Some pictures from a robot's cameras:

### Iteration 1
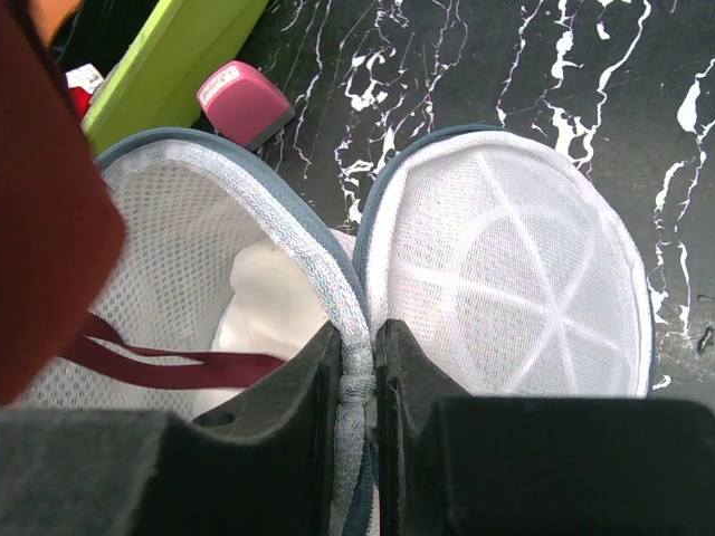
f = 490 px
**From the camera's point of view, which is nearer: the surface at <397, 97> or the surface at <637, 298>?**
the surface at <637, 298>

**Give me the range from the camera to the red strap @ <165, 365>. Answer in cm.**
22.2 cm

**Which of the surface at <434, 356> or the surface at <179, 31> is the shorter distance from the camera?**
the surface at <434, 356>

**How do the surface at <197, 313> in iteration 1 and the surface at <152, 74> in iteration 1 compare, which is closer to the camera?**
the surface at <197, 313> in iteration 1


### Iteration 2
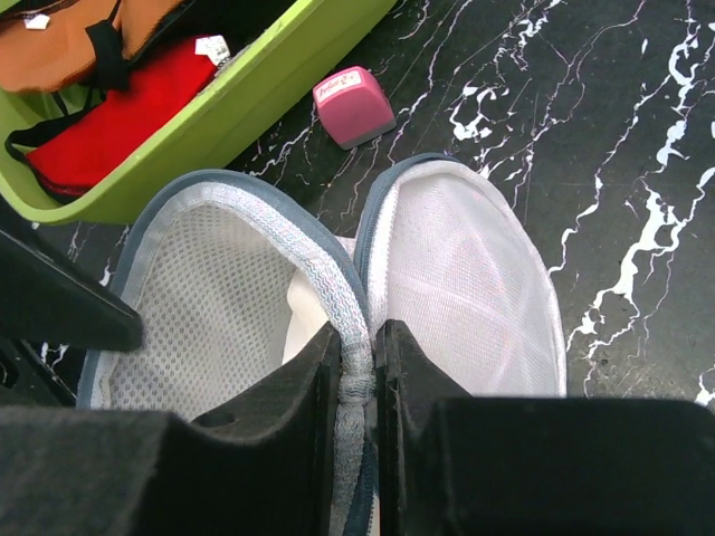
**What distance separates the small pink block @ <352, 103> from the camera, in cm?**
30.1 cm


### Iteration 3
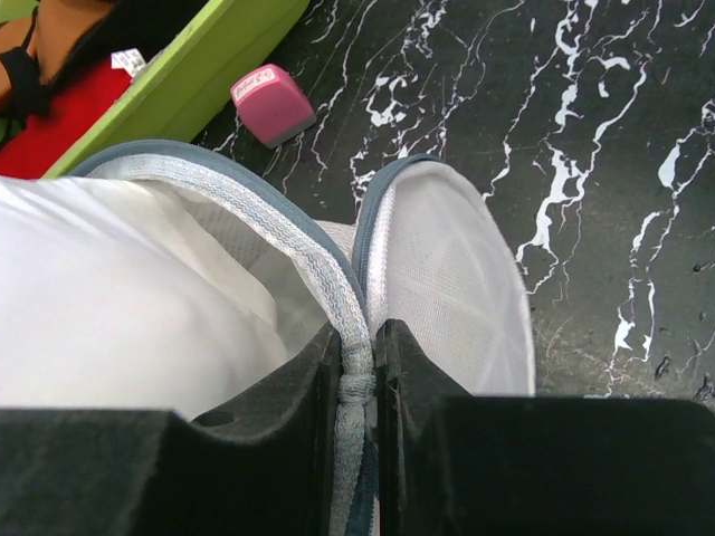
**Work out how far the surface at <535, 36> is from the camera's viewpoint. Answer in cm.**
31.4 cm

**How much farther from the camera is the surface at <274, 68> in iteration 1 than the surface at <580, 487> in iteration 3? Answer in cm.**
31.5 cm


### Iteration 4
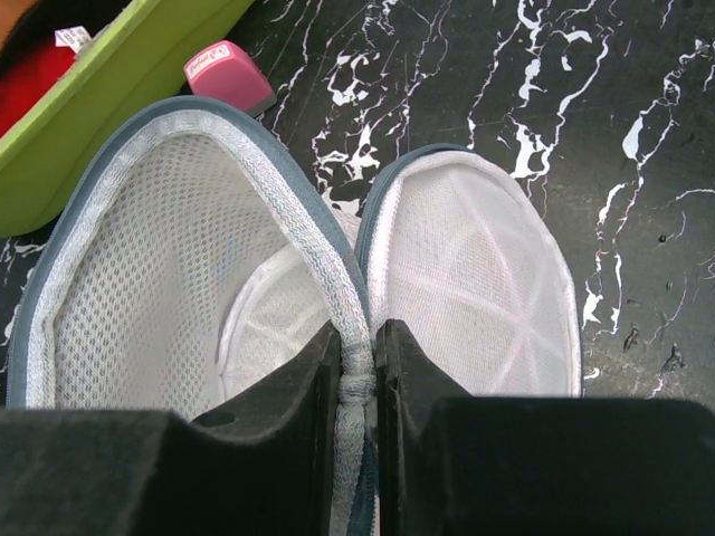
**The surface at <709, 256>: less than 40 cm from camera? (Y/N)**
Y

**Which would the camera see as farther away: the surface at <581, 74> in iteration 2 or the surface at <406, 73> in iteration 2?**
the surface at <406, 73> in iteration 2

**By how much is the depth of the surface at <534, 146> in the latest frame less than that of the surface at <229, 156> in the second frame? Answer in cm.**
8.3 cm

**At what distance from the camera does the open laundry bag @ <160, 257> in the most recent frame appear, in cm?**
21.3 cm

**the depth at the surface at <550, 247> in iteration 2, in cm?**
27.6 cm

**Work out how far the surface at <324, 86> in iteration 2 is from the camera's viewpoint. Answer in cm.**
29.9 cm

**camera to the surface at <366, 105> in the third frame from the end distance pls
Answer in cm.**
30.5 cm

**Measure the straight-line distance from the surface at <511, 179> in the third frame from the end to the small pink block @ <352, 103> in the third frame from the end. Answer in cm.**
10.9 cm

